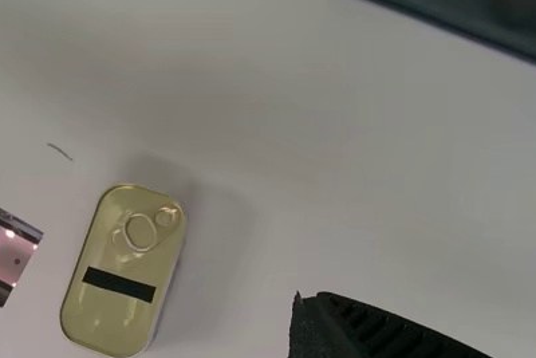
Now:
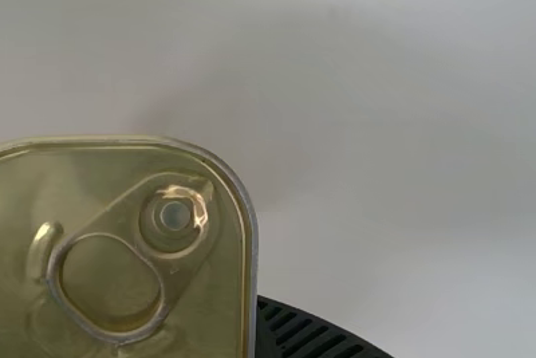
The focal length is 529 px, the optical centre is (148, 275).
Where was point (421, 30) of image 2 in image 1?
[291, 179]
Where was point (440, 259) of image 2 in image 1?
[283, 292]
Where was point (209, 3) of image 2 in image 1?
[193, 146]
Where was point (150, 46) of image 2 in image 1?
[162, 157]
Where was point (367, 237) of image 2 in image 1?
[246, 271]
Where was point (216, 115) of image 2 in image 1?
[184, 194]
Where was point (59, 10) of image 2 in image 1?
[126, 134]
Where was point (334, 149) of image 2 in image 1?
[237, 223]
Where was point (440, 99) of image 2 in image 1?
[295, 212]
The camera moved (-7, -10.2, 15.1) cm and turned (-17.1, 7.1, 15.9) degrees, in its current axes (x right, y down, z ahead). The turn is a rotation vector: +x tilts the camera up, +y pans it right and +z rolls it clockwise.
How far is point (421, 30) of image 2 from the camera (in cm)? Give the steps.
Match in image 1: (291, 179)
Lens distortion: small
With the camera's turn undone = (291, 179) rotated by (17.1, -7.1, -15.9) degrees = (178, -24)
Parallax in x = 178 - 421 = -243 px
Pixels from centre = 178 - 148 = 30 px
Depth = (focal length · move right - pixels from centre · move ahead) / parallax = (529 · (-7) - 30 · 15.1) / (-243) = (-3703 - 453) / (-243) = -4156 / (-243) = 17.1 cm
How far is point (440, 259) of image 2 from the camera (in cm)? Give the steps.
Match in image 1: (283, 292)
Lens distortion: small
With the camera's turn undone = (283, 292) rotated by (17.1, -7.1, -15.9) degrees = (197, 104)
Parallax in x = 197 - 440 = -243 px
Pixels from centre = 197 - 148 = 49 px
Depth = (focal length · move right - pixels from centre · move ahead) / parallax = (529 · (-7) - 49 · 15.1) / (-243) = (-3703 - 739.9) / (-243) = -4442.9 / (-243) = 18.3 cm
